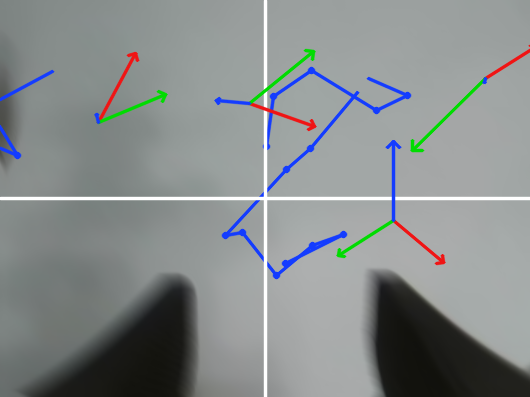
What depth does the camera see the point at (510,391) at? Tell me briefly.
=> Looks like 72 millimetres.
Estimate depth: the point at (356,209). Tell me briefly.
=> 324 millimetres, roughly.
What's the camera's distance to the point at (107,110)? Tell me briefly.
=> 359 millimetres, roughly.
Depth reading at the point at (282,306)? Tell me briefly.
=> I'd estimate 293 millimetres.
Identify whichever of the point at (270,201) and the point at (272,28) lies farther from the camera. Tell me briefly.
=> The point at (272,28) is further.
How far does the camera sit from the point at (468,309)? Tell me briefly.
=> I'd estimate 293 millimetres.
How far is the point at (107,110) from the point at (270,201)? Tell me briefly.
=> It comes to 135 millimetres.
